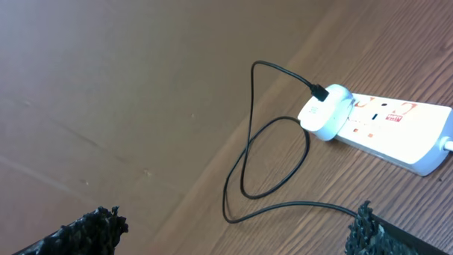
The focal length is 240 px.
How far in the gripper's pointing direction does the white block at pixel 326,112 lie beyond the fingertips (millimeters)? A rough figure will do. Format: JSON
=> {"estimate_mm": 209}
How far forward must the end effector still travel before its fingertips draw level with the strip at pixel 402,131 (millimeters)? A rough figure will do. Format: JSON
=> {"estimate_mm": 141}
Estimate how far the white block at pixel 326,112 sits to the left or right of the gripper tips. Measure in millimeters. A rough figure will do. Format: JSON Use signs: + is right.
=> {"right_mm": 109}
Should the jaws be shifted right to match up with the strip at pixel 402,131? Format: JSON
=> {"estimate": true}
